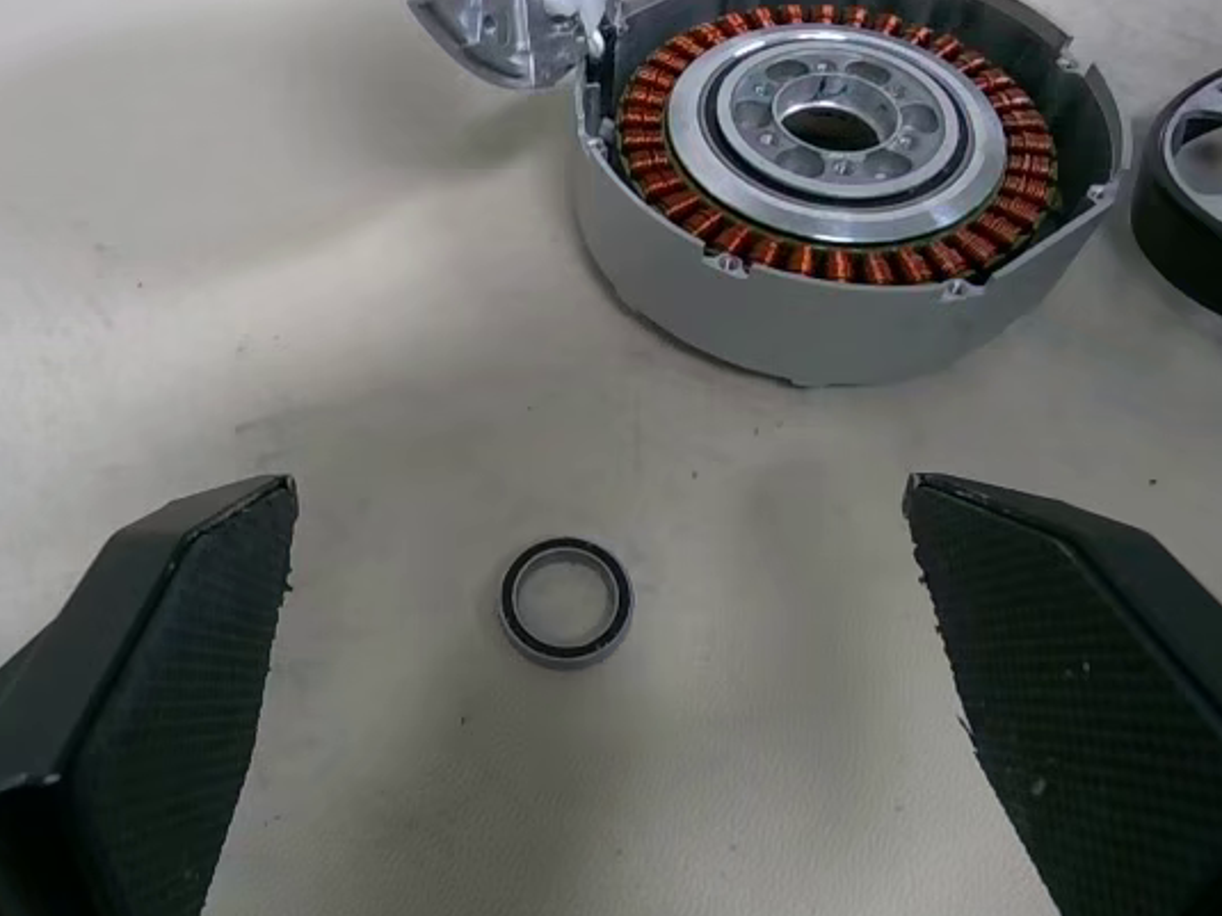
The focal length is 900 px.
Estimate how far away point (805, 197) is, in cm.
14.8
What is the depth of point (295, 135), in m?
0.194
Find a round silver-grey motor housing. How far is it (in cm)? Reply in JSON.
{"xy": [926, 167], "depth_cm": 15.0}
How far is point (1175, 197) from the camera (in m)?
0.156
